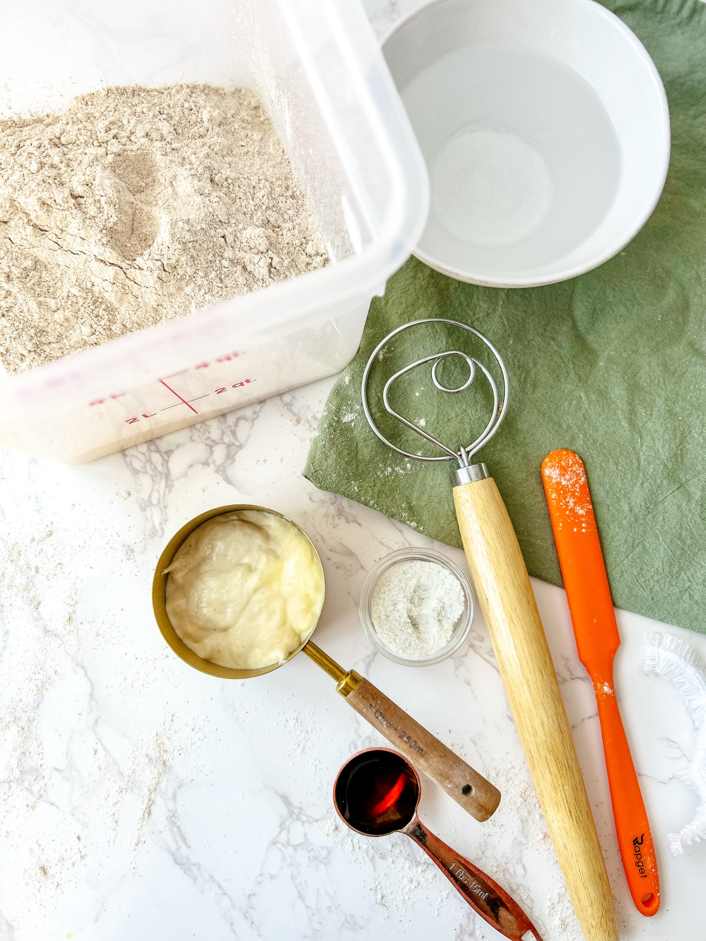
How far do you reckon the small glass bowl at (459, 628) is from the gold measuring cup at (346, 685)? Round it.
7 cm
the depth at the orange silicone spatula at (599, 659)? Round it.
44 cm
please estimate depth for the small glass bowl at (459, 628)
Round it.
43 cm
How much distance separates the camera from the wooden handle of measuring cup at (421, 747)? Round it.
41 cm
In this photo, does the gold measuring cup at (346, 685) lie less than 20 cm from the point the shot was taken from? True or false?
false
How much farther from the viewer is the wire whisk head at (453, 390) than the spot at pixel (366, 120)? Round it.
11 cm
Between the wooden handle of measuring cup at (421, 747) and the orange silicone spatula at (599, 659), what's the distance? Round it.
10 cm
